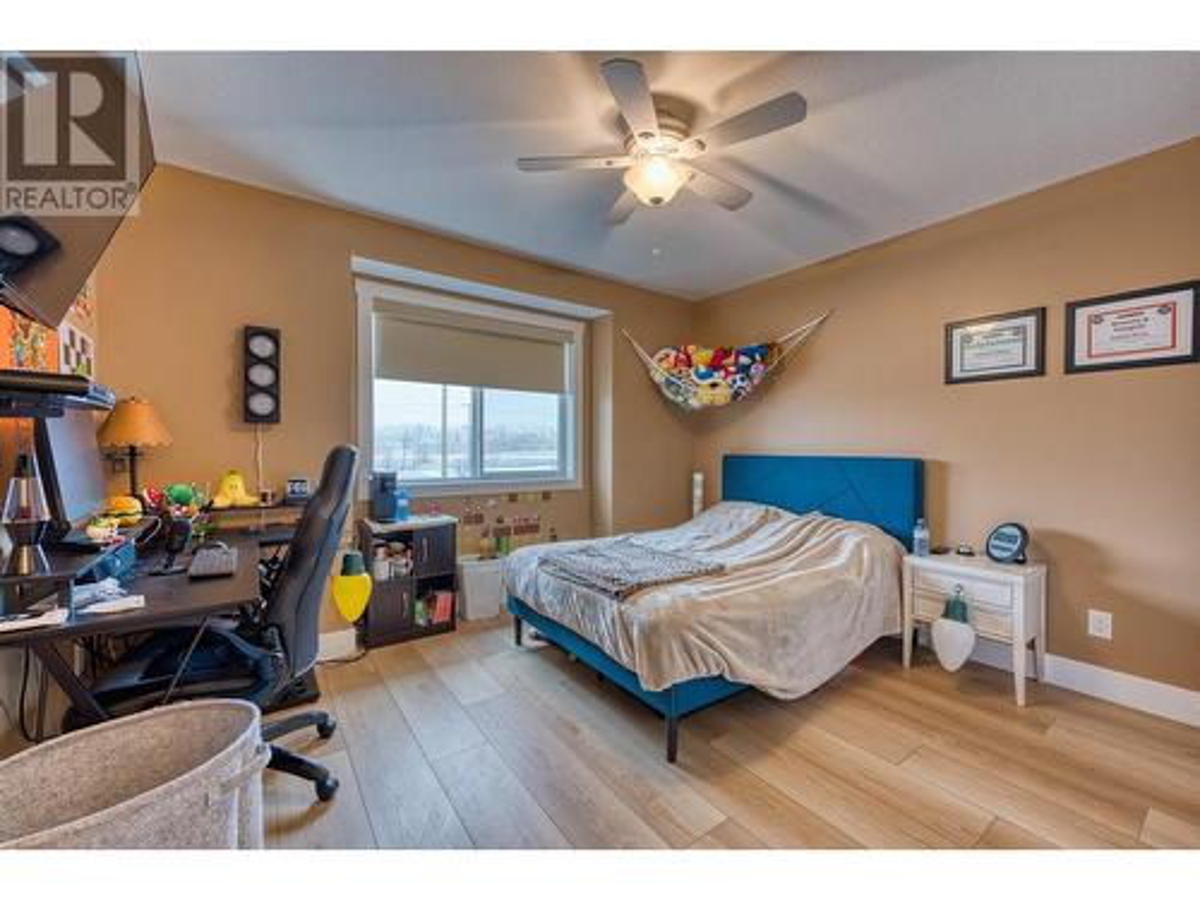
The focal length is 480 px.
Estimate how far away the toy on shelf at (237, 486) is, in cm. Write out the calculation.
Edge pixels: (210, 500), (259, 500)
True size ≈ 24.3 cm
Size in pixels = 259 − 210 = 49 px
Depth = focal length × true size / size in pixels = 480 × 24.3 / 49 = 238.0 cm
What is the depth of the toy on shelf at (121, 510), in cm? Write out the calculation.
Edge pixels: (104, 510), (143, 510)
True size ≈ 16.1 cm
Size in pixels = 143 − 104 = 39 px
Depth = focal length × true size / size in pixels = 480 × 16.1 / 39 = 198.2 cm
